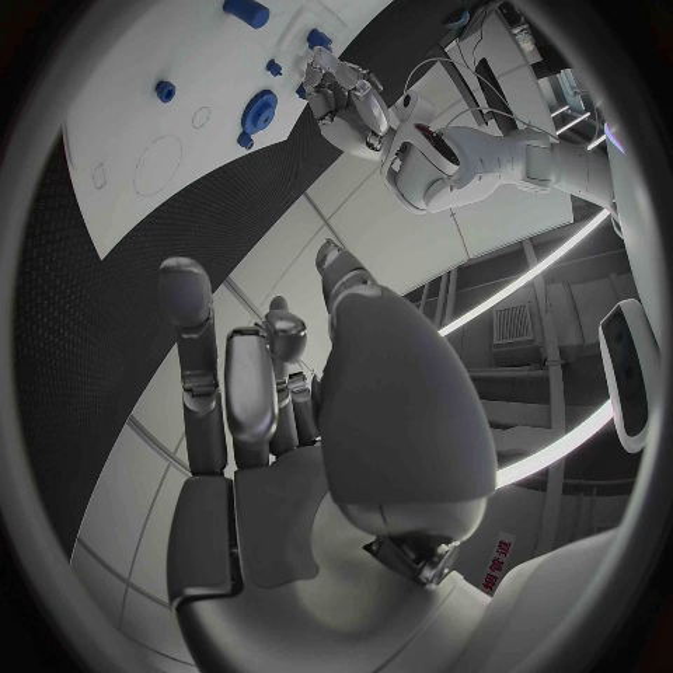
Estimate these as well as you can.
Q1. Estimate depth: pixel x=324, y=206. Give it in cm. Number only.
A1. 149.9

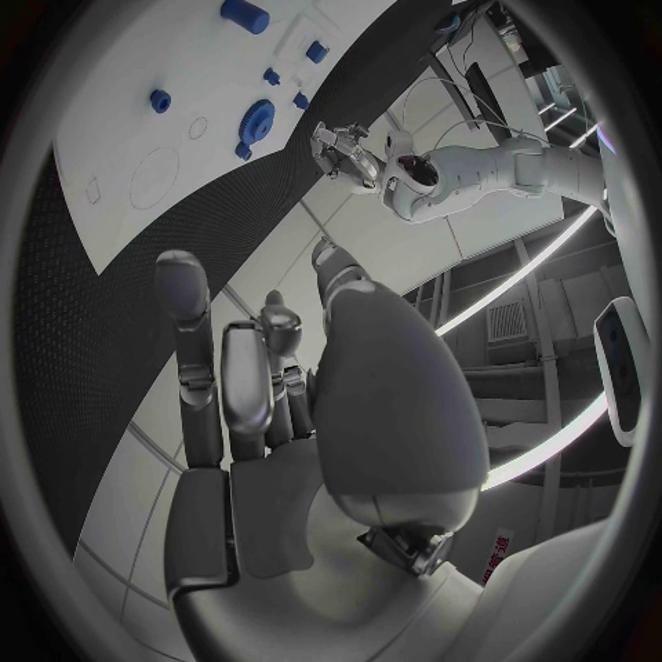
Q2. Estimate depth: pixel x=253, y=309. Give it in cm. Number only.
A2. 139.7

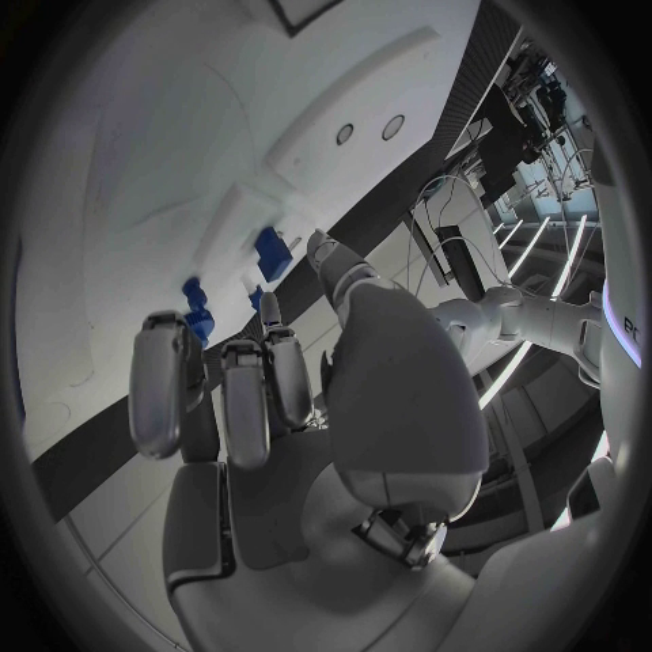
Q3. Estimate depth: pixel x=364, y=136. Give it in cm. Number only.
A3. 9.7

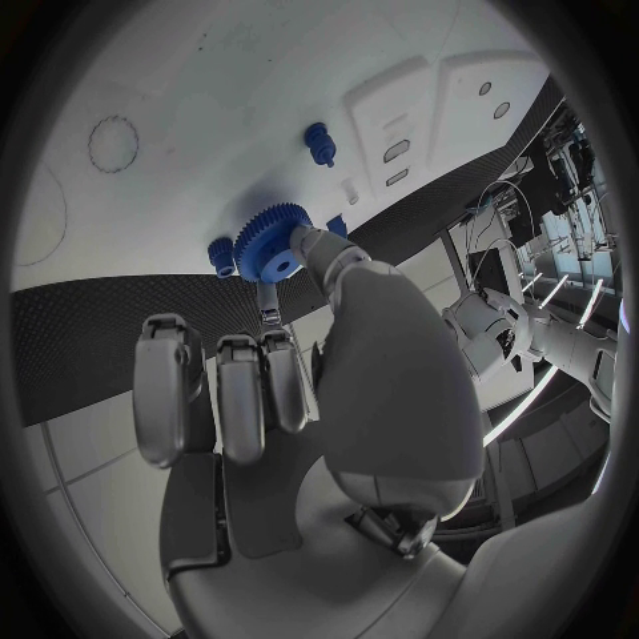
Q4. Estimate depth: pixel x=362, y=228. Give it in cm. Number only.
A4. 26.1

